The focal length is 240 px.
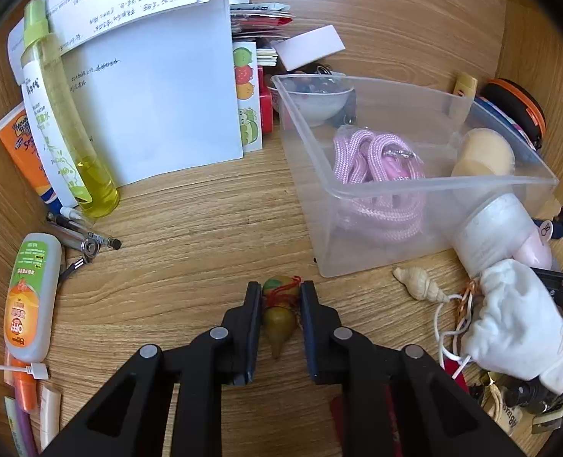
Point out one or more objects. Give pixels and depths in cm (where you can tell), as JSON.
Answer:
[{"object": "white cable plug", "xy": [34, 370]}, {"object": "yellow-green spray bottle", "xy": [65, 113]}, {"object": "seashell", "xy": [419, 284], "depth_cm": 12.0}, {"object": "wood-grain tabletop", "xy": [190, 220], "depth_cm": 16.7}, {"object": "orange tube", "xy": [18, 143]}]

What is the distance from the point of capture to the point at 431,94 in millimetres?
191

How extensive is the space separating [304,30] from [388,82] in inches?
5.54

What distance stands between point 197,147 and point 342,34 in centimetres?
25.1

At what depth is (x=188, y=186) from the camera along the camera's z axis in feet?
0.63

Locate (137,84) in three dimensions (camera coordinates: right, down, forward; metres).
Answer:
(-0.117, -0.117, 0.136)

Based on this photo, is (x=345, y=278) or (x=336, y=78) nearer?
(x=345, y=278)

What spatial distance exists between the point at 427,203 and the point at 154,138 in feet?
0.69

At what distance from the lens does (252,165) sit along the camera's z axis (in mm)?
209

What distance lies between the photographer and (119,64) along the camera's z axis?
117mm

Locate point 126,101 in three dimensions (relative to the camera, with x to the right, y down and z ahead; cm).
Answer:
(-13.0, -10.7, 14.4)

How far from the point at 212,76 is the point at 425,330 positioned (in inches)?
9.18

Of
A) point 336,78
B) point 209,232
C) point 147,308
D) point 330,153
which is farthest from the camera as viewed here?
point 330,153

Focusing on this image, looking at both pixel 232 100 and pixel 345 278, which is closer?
pixel 345 278

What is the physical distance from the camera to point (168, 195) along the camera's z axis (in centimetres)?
18.6

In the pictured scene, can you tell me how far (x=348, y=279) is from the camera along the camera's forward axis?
0.14 meters

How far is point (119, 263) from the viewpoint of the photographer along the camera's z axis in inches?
5.55

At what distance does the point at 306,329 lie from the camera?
0.09 m
